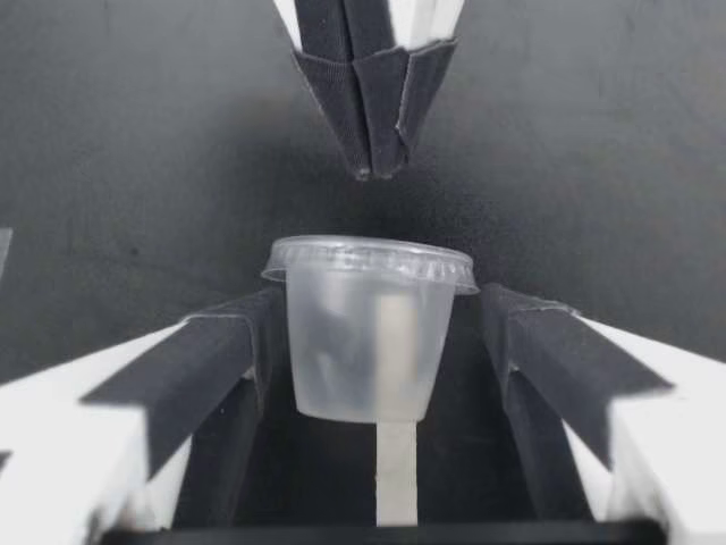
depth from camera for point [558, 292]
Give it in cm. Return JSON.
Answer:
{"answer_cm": 17.2}
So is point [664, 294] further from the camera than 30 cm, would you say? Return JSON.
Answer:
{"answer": false}
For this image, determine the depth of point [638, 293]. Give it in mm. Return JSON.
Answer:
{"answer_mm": 172}
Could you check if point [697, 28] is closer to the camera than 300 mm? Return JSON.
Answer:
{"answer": true}
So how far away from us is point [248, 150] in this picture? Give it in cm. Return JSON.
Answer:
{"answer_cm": 19.2}
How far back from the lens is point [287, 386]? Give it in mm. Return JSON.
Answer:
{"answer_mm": 164}
